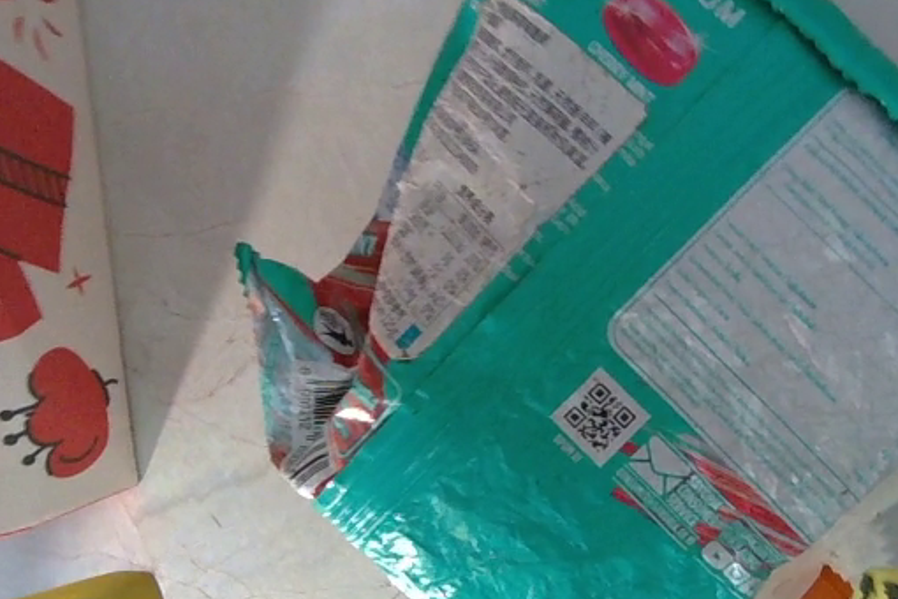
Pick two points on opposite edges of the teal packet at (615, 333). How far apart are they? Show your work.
True size ≈ 11.6 cm
Endpoints: (398, 585), (839, 76)
Size in the image = sqrt((839 - 398)^2 + (585 - 76)^2) = 673 px
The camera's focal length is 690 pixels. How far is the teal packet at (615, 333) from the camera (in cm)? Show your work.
Distance from the camera = focal length * true size / size in the image = 690 * 11.6 / 673 = 11.9 cm
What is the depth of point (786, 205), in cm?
10.8
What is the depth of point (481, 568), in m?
0.12
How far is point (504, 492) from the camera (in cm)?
11.8
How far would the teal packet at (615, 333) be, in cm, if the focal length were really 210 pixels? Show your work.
Distance from the camera = focal length * true size / size in the image = 210 * 11.6 / 673 = 3.6 cm
